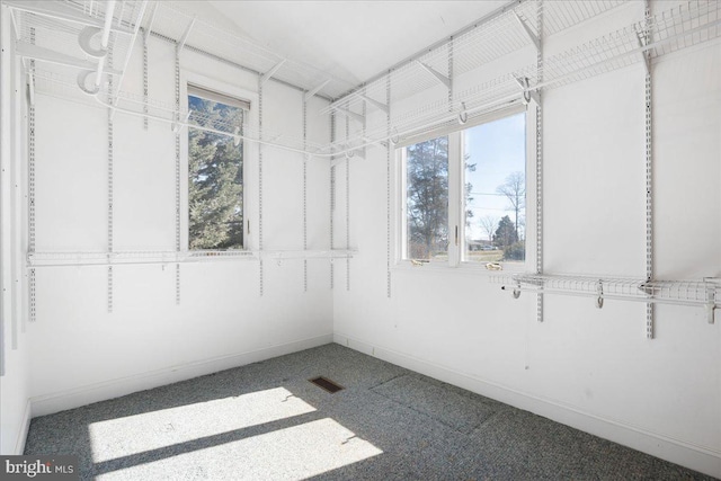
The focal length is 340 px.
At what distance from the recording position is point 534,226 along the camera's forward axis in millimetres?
2529

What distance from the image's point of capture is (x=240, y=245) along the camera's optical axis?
11.8 feet

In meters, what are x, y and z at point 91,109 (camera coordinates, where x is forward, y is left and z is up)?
(2.67, 2.09, 1.02)

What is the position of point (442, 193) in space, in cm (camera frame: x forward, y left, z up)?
(322, -76, 44)

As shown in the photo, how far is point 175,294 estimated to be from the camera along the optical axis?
310 centimetres

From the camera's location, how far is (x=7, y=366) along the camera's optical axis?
1699 mm

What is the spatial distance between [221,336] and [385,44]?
10.4ft

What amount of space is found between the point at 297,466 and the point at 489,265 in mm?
1969

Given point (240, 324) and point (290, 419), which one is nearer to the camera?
point (290, 419)

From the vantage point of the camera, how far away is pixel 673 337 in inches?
77.1

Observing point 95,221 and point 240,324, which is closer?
point 95,221

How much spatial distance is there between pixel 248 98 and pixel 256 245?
5.01ft

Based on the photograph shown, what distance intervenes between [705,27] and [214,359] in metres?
4.05

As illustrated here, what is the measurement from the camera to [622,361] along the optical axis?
2131 millimetres

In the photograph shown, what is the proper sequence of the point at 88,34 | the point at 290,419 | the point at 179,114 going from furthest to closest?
the point at 179,114 → the point at 290,419 → the point at 88,34

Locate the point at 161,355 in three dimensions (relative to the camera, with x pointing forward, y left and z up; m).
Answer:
(3.01, 1.74, -1.00)

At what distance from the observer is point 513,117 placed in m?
2.73

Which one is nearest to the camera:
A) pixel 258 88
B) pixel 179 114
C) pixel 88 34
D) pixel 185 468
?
pixel 88 34

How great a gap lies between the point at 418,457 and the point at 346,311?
7.29 feet

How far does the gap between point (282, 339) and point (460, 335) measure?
1.95 meters

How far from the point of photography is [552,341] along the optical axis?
2422 millimetres

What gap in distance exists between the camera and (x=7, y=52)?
1559 mm

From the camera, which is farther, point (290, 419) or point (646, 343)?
point (290, 419)
